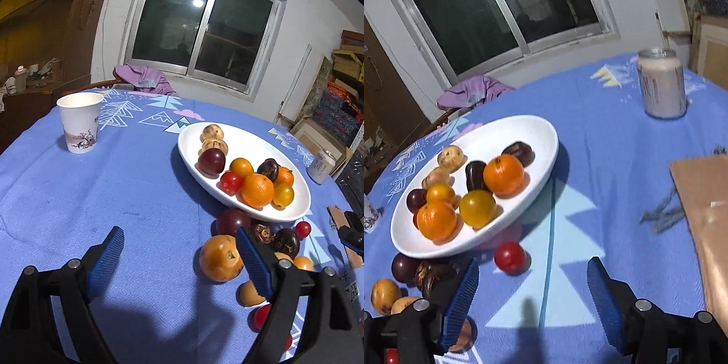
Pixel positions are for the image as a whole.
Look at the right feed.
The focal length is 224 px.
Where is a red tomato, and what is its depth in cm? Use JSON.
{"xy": [510, 256], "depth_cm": 17.8}
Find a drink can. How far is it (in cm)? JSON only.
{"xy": [662, 82], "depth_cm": 21.0}
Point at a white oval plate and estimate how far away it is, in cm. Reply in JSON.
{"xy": [544, 139], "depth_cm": 28.0}
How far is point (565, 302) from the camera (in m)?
0.152
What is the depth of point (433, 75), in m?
1.179
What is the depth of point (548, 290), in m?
0.165
